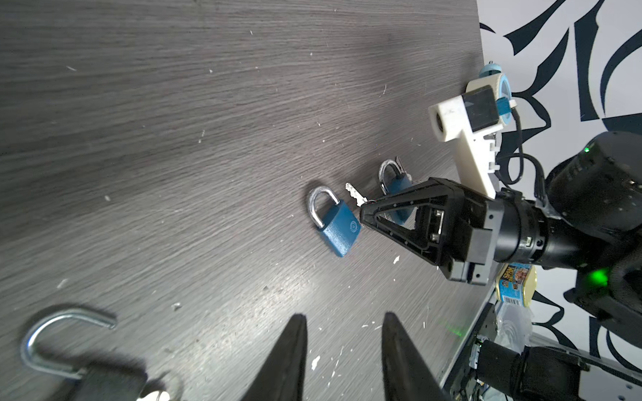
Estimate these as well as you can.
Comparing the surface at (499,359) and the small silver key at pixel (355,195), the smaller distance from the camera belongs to the small silver key at pixel (355,195).
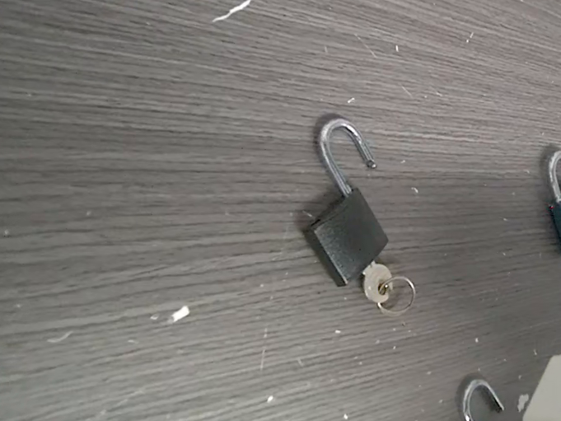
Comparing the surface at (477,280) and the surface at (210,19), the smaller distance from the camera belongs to the surface at (210,19).
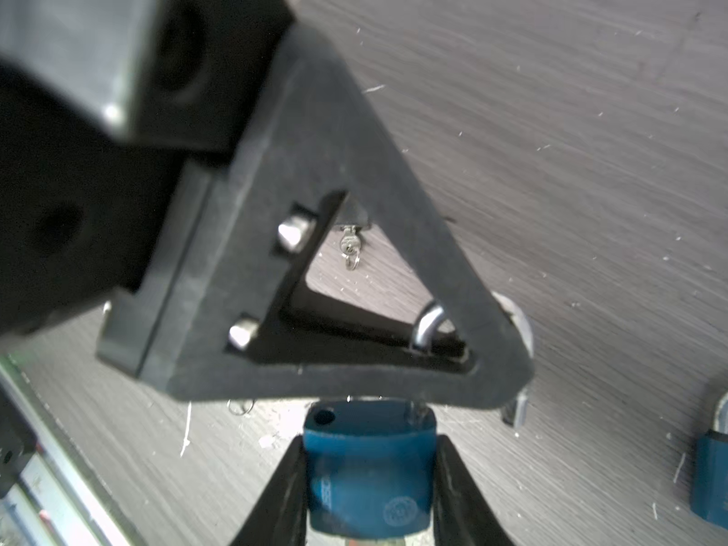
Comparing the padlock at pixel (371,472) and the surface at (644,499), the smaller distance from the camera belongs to the padlock at pixel (371,472).
